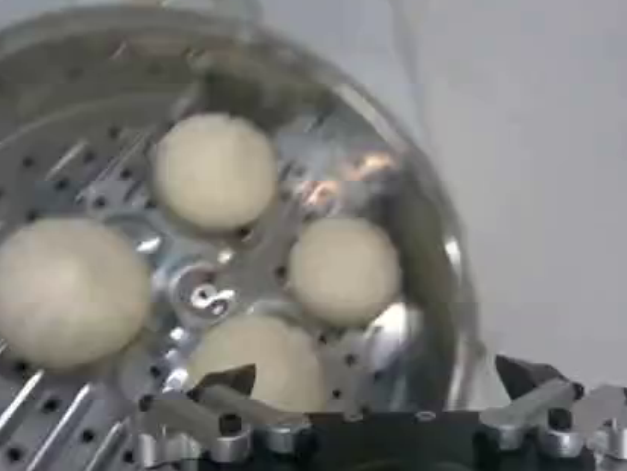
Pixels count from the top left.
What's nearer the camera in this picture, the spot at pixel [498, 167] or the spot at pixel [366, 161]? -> the spot at pixel [366, 161]
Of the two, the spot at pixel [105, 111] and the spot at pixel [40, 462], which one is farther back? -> the spot at pixel [105, 111]
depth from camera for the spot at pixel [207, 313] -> 297 mm
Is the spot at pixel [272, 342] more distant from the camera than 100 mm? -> yes
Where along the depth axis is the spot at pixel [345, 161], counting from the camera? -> 352 mm
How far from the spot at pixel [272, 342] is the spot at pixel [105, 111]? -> 185 mm
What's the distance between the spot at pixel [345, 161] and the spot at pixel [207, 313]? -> 141 mm
